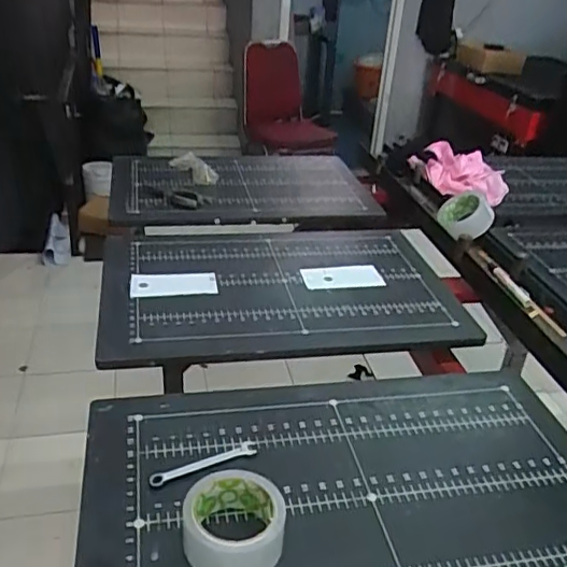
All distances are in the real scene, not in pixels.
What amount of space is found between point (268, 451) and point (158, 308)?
14.56 inches

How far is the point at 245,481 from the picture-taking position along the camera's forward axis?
0.630 meters

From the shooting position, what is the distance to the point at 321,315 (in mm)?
1030

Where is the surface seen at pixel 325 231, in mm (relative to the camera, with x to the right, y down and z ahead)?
(92, -113, 1355)

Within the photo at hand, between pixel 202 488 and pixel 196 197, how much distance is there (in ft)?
3.011

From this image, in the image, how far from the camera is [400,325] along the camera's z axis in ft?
3.314

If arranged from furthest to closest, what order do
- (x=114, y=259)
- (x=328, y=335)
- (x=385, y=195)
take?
(x=385, y=195) → (x=114, y=259) → (x=328, y=335)

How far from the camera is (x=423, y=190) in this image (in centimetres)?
160.9

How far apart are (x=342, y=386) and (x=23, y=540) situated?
1.318m

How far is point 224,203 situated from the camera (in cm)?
141.4

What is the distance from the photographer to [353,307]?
1.049 meters

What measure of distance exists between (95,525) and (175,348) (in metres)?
0.331

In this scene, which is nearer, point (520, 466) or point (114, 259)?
point (520, 466)

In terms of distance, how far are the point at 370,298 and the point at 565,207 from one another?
79.8cm

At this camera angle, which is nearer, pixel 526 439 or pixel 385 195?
pixel 526 439

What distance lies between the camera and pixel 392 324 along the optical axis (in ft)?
3.326

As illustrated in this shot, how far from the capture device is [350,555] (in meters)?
0.650

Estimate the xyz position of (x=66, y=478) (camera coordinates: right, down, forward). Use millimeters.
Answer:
(-658, 590, 1858)

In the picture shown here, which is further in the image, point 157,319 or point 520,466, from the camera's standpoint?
point 157,319

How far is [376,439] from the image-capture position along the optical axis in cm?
77.8

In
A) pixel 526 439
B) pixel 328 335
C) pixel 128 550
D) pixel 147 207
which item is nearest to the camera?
pixel 128 550

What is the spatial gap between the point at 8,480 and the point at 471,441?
1.529m

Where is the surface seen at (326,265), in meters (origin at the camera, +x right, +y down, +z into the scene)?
(0.084, -0.036, 1.208)
